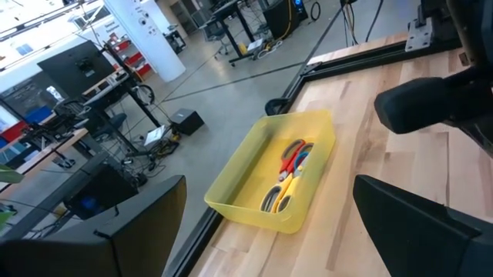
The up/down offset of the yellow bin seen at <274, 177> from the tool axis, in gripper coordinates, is 19.8 centimetres down.
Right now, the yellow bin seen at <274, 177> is 42.7 centimetres from the gripper tips.
